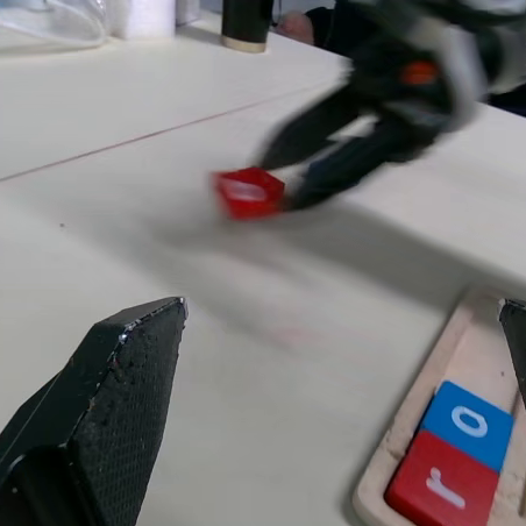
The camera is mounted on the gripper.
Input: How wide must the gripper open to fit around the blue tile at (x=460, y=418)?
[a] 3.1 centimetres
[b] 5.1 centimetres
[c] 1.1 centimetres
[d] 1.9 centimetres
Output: a
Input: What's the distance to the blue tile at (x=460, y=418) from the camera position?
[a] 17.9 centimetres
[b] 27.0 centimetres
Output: a
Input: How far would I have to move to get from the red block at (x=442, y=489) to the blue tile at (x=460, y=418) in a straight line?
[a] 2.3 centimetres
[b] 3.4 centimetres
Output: b
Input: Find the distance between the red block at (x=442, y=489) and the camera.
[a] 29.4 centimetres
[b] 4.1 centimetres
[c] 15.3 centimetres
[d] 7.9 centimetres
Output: c
